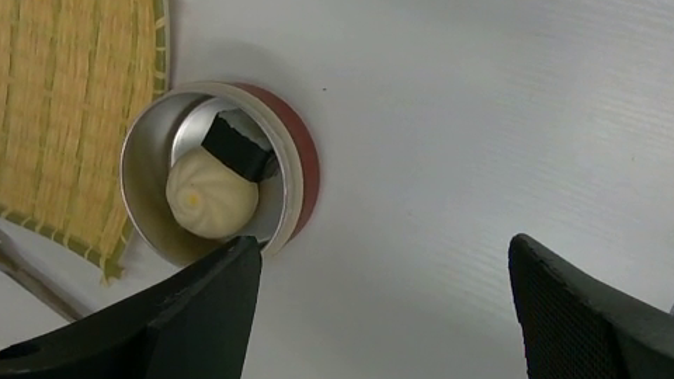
Measure the width of the whitish food ball at pixel 211,200 from the image. Use meters. 0.056 meters
i need the depth for the whitish food ball at pixel 211,200
Use meters. 0.328 meters
